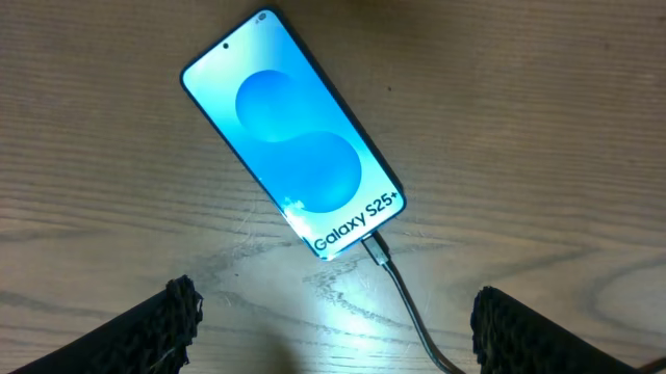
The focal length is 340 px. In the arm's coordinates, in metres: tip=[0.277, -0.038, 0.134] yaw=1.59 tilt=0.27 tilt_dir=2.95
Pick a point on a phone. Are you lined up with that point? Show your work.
Phone: pixel (257, 86)
Where the gripper would land: (322, 198)
Error right in the picture ≈ -0.041 m
Error up in the picture ≈ 0.072 m
Picture right, in the arm's axes = (cos(yaw), sin(yaw)) = (cos(1.59), sin(1.59)) = (-0.019, 1.000)
Picture up, in the arm's axes = (-sin(yaw), cos(yaw)) = (-1.000, -0.019)
Move = error right × picture right + error up × picture up = -0.041 × (-0.019, 1.000) + 0.072 × (-1.000, -0.019) = (-0.071, -0.042) m
Goal = tip + move = (0.277, -0.038) + (-0.071, -0.042) = (0.206, -0.080) m
Length of the move = √((-0.071)² + (-0.042)²) = 0.082 m
Lined up (within 0.02 m)? 0.082 ≥ 0.02, so no
